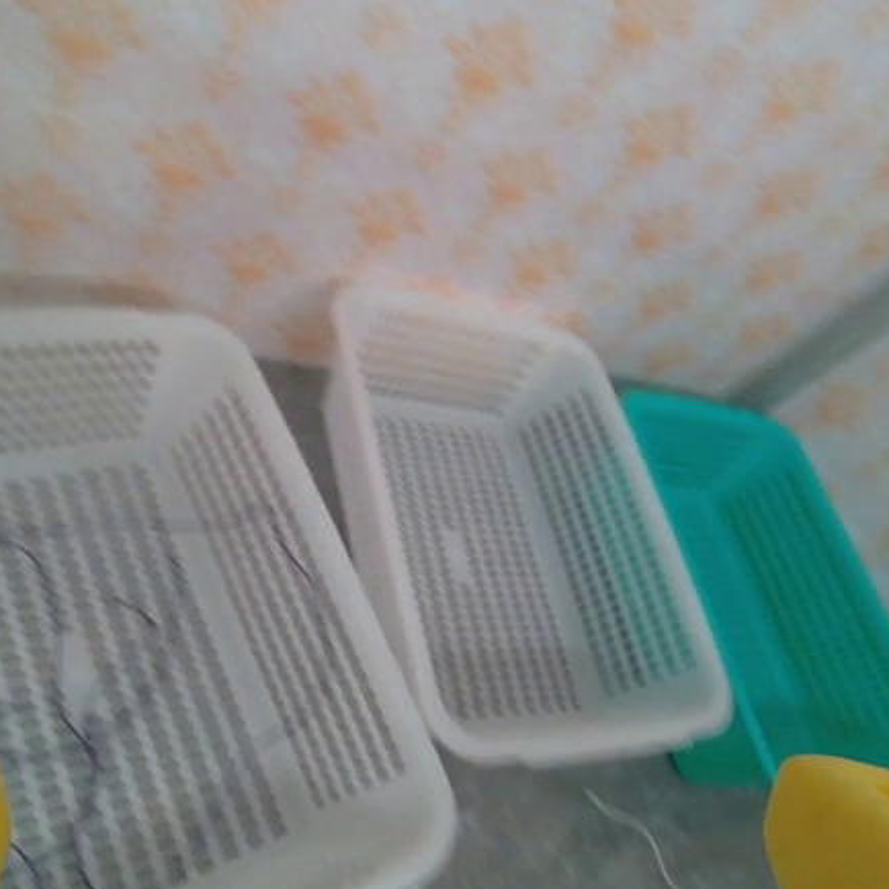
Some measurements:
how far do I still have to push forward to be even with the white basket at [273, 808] 27.3 centimetres
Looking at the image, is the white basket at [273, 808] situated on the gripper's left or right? Left
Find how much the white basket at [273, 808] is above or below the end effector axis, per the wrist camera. 29.9 centimetres down
